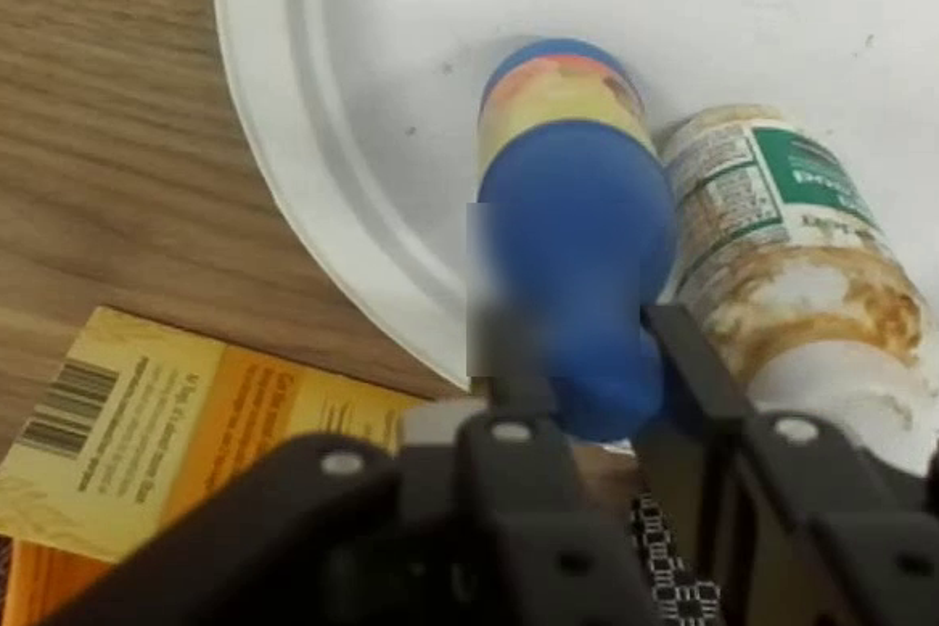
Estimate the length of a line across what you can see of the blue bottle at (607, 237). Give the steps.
True span ≈ 3.0 cm
Endpoints: (484, 250), (675, 230)
Span in pixels = √((675 - 484)² + (250 - 230)²) = 192 px
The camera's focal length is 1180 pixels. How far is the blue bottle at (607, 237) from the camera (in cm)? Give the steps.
Distance = focal length · true span / span in pixels = 1180 · 3.0 / 192 = 18.4 cm
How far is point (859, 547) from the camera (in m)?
0.100
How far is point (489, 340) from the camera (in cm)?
15.5
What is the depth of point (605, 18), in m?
0.247
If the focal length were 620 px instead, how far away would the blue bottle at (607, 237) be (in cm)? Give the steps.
Distance = focal length · true span / span in pixels = 620 · 3.0 / 192 = 9.7 cm
